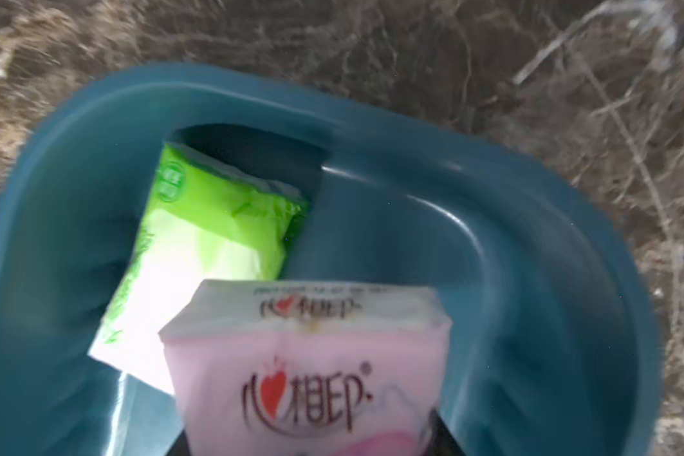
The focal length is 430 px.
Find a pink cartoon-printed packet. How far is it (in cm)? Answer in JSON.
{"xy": [304, 366], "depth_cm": 6.6}
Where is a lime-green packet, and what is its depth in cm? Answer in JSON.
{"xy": [222, 218], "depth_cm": 13.6}
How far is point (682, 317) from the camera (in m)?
0.157
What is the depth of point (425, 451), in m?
0.069
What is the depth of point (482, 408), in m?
0.157
